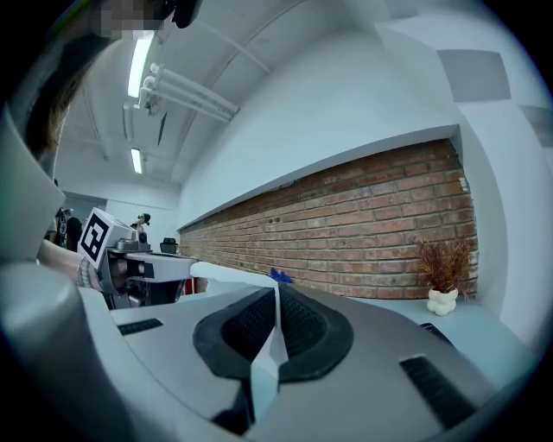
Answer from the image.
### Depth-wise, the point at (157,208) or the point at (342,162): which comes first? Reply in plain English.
The point at (342,162), by the look of it.

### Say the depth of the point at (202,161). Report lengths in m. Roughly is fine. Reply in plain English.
Close to 2.2 m.

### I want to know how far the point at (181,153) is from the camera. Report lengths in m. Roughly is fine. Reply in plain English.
Its depth is about 2.5 m.

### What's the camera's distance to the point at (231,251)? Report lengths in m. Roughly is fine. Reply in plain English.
The camera is 1.3 m from the point at (231,251).

